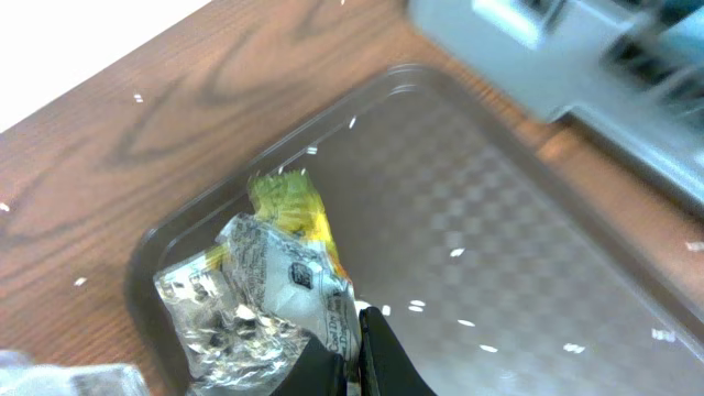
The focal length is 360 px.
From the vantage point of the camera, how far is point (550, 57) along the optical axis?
0.807 feet

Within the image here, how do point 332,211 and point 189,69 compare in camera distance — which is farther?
point 189,69

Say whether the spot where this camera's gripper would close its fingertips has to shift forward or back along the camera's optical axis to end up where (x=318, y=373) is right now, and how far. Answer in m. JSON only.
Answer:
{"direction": "back", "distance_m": 0.035}

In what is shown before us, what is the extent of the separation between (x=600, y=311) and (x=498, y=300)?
0.066m

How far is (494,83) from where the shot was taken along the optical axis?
301 millimetres

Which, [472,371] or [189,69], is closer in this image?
[472,371]

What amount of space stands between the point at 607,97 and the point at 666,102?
3.1 centimetres

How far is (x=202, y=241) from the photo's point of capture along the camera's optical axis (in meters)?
0.270

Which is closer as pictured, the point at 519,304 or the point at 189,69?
the point at 519,304

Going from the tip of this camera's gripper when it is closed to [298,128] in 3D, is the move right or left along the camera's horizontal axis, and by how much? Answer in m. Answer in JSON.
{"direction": "left", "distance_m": 0.045}

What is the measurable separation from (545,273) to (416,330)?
0.322 ft

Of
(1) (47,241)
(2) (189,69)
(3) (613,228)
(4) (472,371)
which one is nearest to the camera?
(4) (472,371)

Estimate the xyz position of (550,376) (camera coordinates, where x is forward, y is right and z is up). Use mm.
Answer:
(225, 124, -113)

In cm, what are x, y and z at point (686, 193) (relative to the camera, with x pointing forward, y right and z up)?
(23.5, 22.1, 0.4)

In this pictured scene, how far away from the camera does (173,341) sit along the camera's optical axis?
9.68 inches

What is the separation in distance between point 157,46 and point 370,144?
0.768ft

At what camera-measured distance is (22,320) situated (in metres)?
0.261

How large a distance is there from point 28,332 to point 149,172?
142 millimetres

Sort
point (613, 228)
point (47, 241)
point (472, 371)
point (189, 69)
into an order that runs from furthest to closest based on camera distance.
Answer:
point (189, 69) > point (47, 241) > point (613, 228) > point (472, 371)

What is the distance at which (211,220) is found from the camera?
27.5 cm

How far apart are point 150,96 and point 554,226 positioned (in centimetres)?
35.6

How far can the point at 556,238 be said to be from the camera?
0.254 meters

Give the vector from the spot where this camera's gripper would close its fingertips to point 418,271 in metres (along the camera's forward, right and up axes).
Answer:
(0.157, 0.046, -0.018)

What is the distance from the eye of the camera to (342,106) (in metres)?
0.299

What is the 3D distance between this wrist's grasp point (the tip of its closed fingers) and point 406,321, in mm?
158

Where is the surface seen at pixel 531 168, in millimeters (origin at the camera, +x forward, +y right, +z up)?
(274, 136, 23)

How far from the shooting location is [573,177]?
27.2 centimetres
